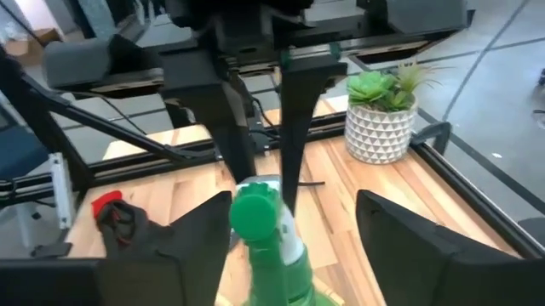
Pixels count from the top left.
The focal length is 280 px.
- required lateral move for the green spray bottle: Left
